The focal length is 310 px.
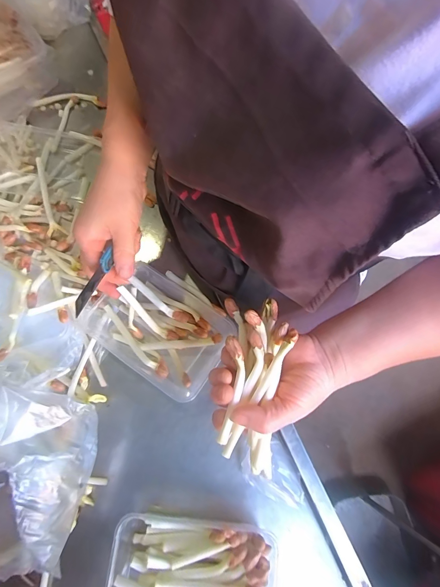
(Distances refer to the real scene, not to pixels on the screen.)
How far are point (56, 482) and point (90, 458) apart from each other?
0.117ft

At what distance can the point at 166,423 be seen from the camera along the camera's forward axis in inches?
14.82

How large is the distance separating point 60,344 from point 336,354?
32.7 centimetres

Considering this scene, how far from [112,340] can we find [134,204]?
0.191 meters

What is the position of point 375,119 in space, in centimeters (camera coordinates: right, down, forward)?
(6.0, -6.6, 11.9)

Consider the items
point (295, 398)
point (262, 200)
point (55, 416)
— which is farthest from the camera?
point (55, 416)

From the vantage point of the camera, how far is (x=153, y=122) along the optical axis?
0.206 m

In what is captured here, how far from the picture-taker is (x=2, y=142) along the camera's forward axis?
481mm

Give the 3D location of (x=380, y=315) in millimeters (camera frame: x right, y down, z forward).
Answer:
(141, 19, 271)

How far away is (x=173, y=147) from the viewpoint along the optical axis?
0.204 m

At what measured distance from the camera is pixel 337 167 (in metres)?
0.131

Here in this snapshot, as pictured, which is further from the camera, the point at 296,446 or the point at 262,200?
the point at 296,446

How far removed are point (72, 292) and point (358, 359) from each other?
13.89 inches

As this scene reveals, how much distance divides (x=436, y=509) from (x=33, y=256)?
1.245 meters

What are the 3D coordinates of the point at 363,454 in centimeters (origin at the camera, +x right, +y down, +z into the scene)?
(51.8, 58.0, 111.8)

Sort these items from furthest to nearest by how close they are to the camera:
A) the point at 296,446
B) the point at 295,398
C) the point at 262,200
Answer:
the point at 296,446 → the point at 295,398 → the point at 262,200

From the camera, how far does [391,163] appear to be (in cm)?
12.1

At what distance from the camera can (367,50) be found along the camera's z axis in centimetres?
12.2

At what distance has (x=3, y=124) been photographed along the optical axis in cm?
47.0

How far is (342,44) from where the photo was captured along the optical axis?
0.128 meters

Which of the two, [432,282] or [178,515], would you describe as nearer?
[432,282]

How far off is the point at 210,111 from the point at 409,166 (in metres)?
0.111

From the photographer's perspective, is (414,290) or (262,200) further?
(414,290)
